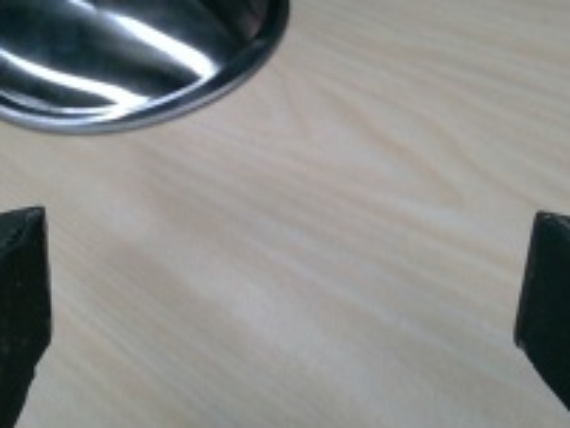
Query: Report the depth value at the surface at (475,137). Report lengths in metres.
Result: 0.215
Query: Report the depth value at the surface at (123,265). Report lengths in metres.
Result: 0.186
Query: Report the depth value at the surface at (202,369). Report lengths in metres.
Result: 0.166
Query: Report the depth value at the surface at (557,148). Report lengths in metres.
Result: 0.211
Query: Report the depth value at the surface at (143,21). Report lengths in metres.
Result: 0.241
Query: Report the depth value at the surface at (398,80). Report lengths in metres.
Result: 0.233
